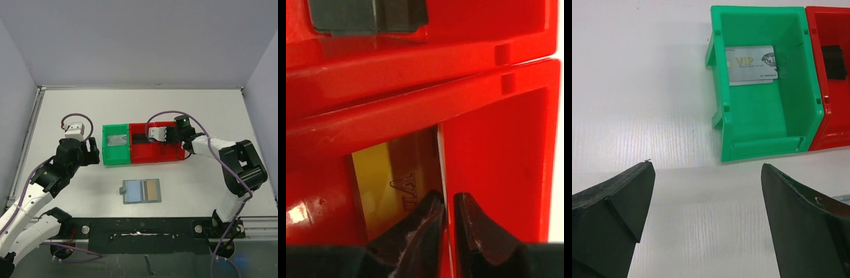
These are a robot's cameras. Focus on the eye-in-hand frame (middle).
How far is the gold credit card near (395, 183) beyond where the jaws currently end, along the gripper axis? Report lengths in meters. Roughly is fine.
=> Along the gripper's pointing direction, the gold credit card near (395, 183) lies ahead of the fingertips by 0.01 m.
Left or right of the gripper: the black card near (366, 6)?
=> For alignment with the black card near (366, 6), the direction of travel is left.
For this frame, decide whether the end effector is aligned with the gold credit card near (395, 183) to within 0.042 m.
=> yes
What distance along the pointing axis separates the jaws from the black card near (366, 6)? Report lengths in meters. Roughly is fine.
=> The forward offset of the black card near (366, 6) from the gripper's fingertips along the tool axis is 0.06 m.
